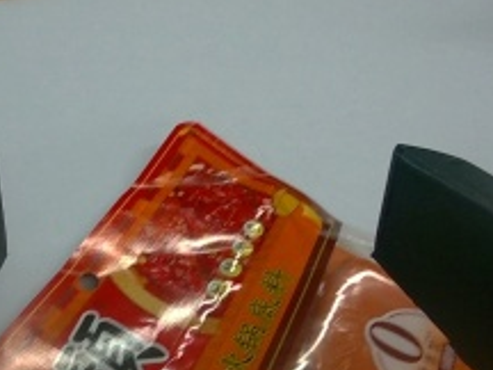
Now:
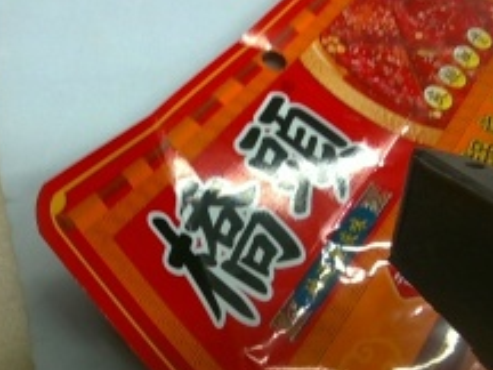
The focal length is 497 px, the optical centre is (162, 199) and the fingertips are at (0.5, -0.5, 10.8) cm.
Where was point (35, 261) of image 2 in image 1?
out of view
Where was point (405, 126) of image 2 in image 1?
[190, 321]
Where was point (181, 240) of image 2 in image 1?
out of view
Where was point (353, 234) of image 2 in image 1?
out of view
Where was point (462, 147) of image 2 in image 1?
[233, 331]
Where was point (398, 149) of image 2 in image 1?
[184, 343]
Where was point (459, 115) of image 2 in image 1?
[234, 302]
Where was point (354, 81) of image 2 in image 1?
[152, 287]
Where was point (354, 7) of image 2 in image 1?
[155, 221]
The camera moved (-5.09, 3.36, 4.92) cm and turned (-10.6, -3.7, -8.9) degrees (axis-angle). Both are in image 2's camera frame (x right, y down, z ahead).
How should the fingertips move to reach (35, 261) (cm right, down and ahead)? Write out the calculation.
Same point in image 1: out of view, so can't triangulate
Estimated depth ~ 11.7 cm
Right of the camera = (x - centre x) * depth / focal length = (35 - 162) * 11.7 / 497 = -3.0 cm
Down from the camera = (y - centre y) * depth / focal length = (261 - 199) * 11.7 / 497 = 1.5 cm
From the fingertips = (right, down, depth) - fingertips = (-3.0, 1.5, 11.7) - (0.5, -0.5, 10.8) = (-3.5, 2.0, 0.9) cm
Between the fingers? no
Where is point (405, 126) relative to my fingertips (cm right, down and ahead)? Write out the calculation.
Same point in image 1: (190, 321)
Lens distortion: small
Without the rotation = (190, 321) rotated by (10.6, 3.7, 8.9) degrees = (209, 233)
Disparity in x = 209 - 405 = -196 px
Pixels from centre = 209 - 162 = 47 px
Depth = (focal length * move right - pixels from centre * move ahead) / disparity = (497 * (-5.09) - 47 * 4.92) / (-196) = (-2529.73 - 231.24) / (-196) = -2760.97 / (-196) = 14.1 cm
Right of the camera = (x - centre x) * depth / focal length = (405 - 162) * 14.1 / 497 = 6.9 cm
Down from the camera = (y - centre y) * depth / focal length = (126 - 199) * 14.1 / 497 = -2.1 cm
From the fingertips = (right, down, depth) - fingertips = (6.9, -2.1, 14.1) - (0.5, -0.5, 10.8) = (6.4, -1.6, 3.3) cm
Between the fingers? no
